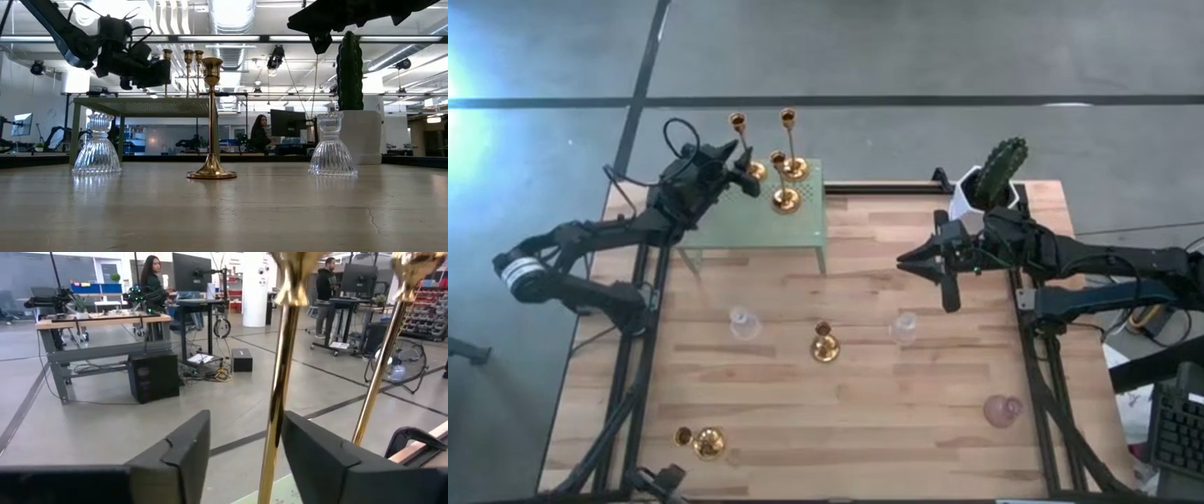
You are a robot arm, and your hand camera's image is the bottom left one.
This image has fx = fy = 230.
> i need the depth for the thin stem at (x=278, y=392)
1) 2.4 inches
2) 3.5 inches
2
> Does the thin stem at (x=278, y=392) sit on the left-hand side of the gripper in this picture?
1) No
2) Yes
1
> Compute the up-down displacement of the thin stem at (x=278, y=392) from the gripper's pointing axis in the gripper's own frame.
1) 0.8 inches up
2) 0.8 inches down
1
